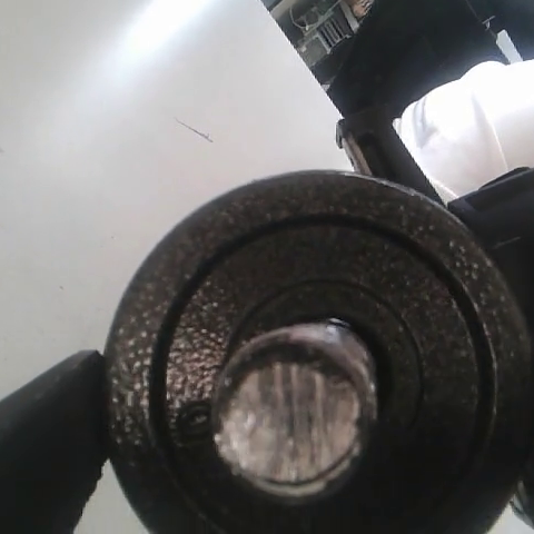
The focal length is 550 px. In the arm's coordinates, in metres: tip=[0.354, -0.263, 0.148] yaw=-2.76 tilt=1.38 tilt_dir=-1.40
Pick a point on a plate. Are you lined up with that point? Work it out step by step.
Plate: at (329, 256)
Where the gripper would land, going straight down: (324, 388)
Gap right in the image ≈ -0.019 m
Gap up in the image ≈ 0.013 m
Image right, in the arm's axes = (cos(yaw), sin(yaw)) = (cos(-2.76), sin(-2.76)) = (-0.928, -0.372)
Image up, in the arm's axes = (-sin(yaw), cos(yaw)) = (0.372, -0.928)
Move = gap right · image right + gap up · image up = -0.019 · (-0.928, -0.372) + 0.013 · (0.372, -0.928) = (0.022, -0.005) m
New position = tip + move = (0.354, -0.263) + (0.022, -0.005) = (0.376, -0.268) m
Length of the move = √(0.022² + (-0.005)²) = 0.023 m
Lined up (within 0.02 m)? 0.023 ≥ 0.02, so no
